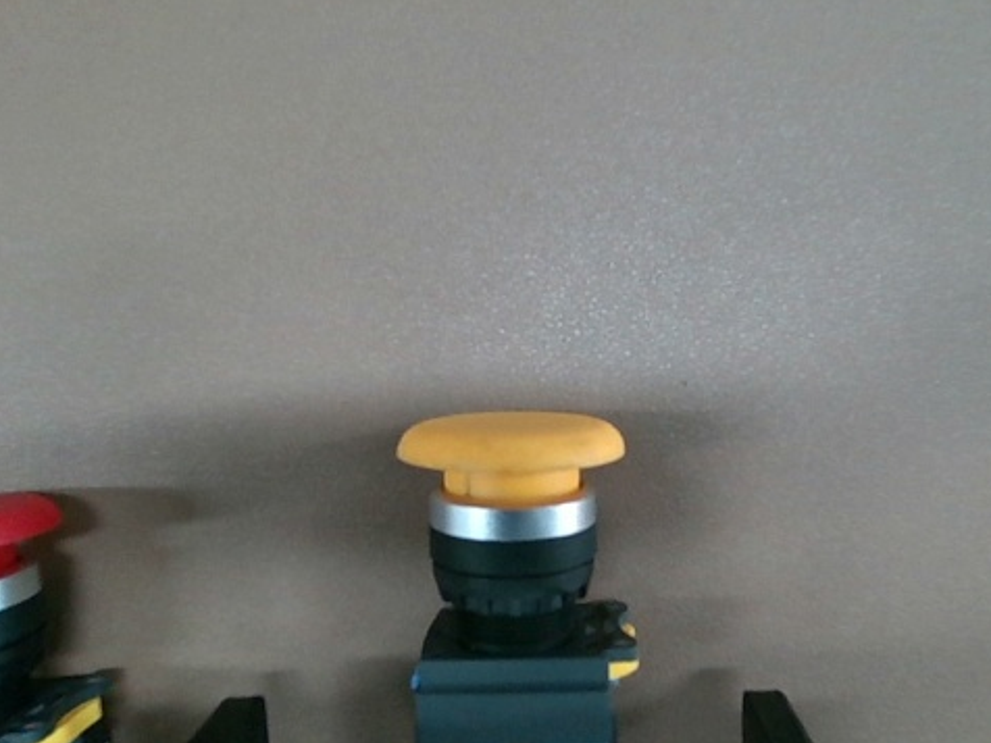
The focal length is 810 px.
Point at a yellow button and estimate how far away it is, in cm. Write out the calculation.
Location: (500, 458)
Opposite edges: (400, 459), (619, 459)
Size in the image = 619 - 400 = 219 px
Physical size: about 3.9 cm
Distance = focal length * physical size / size in the image = 810 * 3.9 / 219 = 14.4 cm
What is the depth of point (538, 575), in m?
0.143
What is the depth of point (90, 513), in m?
0.162
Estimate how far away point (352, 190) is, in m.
0.159
